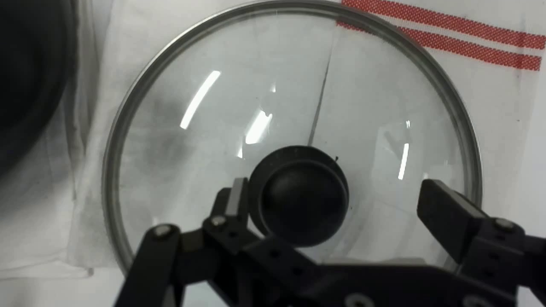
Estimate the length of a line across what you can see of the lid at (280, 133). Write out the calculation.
Actual size ≈ 24.0 cm
Endpoints: (109, 136), (472, 130)
Size in pixels = √((472 − 109)² + (136 − 130)²) = 363 px
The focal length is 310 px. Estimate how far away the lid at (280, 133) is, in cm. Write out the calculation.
Depth = focal length × actual size / size in pixels = 310 × 24.0 / 363 = 20.5 cm
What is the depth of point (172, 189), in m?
0.211
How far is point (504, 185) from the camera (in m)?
0.219
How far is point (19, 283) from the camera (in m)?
0.215
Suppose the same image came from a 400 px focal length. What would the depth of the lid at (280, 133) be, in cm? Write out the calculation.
Depth = focal length × actual size / size in pixels = 400 × 24.0 / 363 = 26.4 cm
